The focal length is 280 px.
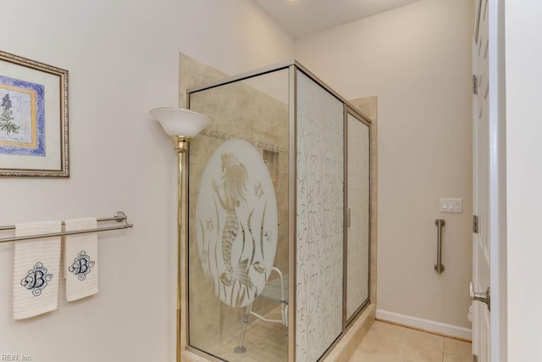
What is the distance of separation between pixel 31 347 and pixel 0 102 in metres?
1.03

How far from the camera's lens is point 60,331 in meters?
1.29

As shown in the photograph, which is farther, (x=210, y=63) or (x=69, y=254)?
(x=210, y=63)

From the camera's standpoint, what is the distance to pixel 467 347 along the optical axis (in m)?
2.24

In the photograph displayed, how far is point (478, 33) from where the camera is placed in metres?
1.63

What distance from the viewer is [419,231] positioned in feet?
8.28

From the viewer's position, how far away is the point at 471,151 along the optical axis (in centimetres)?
232

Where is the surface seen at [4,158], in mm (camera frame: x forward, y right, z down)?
(1135, -1077, -92)

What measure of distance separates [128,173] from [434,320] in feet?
8.88

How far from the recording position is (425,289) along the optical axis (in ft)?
8.20

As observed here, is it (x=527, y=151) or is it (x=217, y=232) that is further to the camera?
(x=217, y=232)

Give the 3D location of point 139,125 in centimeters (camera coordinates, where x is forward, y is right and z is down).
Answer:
(160, -75, -32)

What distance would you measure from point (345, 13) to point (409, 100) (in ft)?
3.45

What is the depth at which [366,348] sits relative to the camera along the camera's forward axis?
221 cm

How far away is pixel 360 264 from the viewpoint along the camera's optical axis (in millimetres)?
2506

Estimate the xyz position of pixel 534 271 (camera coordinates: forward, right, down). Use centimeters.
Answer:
(60, 56, 19)

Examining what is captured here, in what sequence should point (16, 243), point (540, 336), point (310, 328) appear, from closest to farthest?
point (540, 336) < point (16, 243) < point (310, 328)

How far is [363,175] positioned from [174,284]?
5.92 feet

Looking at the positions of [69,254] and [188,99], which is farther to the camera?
[188,99]

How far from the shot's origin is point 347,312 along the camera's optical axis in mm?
2246

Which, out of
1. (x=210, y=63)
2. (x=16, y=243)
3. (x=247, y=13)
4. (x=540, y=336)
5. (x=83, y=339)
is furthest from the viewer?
(x=247, y=13)

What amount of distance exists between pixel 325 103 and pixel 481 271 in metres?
1.27

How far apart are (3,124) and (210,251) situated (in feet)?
3.86
